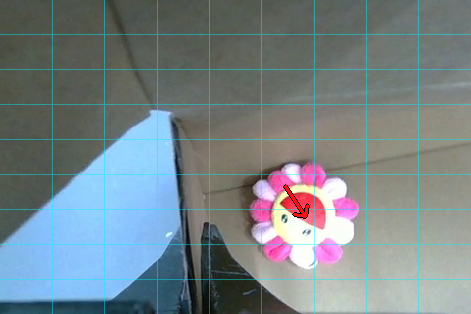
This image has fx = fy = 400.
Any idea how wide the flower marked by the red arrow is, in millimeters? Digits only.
63
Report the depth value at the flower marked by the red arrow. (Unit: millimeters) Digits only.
245
